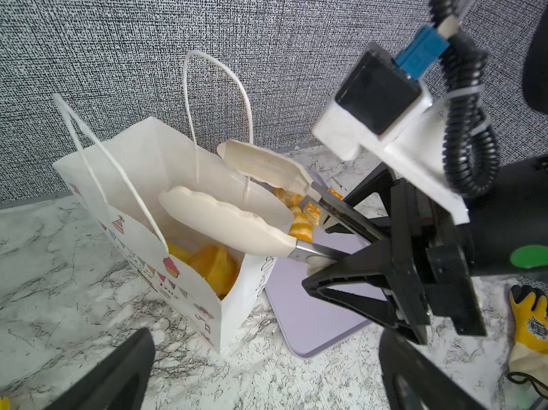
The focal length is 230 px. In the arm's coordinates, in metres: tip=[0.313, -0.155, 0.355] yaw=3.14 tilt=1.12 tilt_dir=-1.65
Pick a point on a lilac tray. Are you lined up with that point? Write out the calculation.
Lilac tray: pixel (317, 323)
Going straight down, the gripper lands at: (226, 382)
Error right in the picture ≈ 0.164 m
Error up in the picture ≈ 0.085 m
Picture right, in the arm's axes = (cos(yaw), sin(yaw)) = (cos(3.14), sin(3.14)) = (-1.000, 0.002)
Picture up, in the arm's axes = (-sin(yaw), cos(yaw)) = (-0.002, -1.000)
Move = error right × picture right + error up × picture up = 0.164 × (-1.000, 0.002) + 0.085 × (-0.002, -1.000) = (-0.164, -0.085) m
New position = tip + move = (0.313, -0.155) + (-0.164, -0.085) = (0.149, -0.240) m
Distance to move = √((-0.164)² + (-0.085)²) = 0.185 m
Lined up (within 0.02 m)? 0.185 ≥ 0.02, so no
